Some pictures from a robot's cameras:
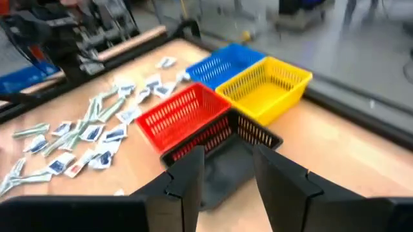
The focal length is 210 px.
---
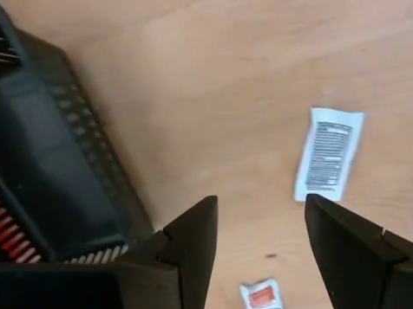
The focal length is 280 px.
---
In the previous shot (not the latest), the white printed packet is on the left.
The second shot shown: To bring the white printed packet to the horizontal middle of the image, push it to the left.
